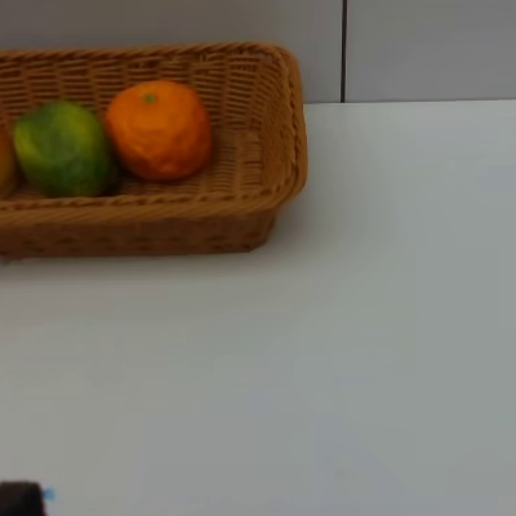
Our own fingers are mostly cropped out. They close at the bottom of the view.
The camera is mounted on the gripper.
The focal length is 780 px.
What's the remaining forward stroke to the orange-tan basket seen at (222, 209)? Reply in plain English.
Answer:
0.363 m or so.
Which way should the end effector shift to line up with the orange-tan basket, left or right? Reply in plain English.
Answer:
That's left.
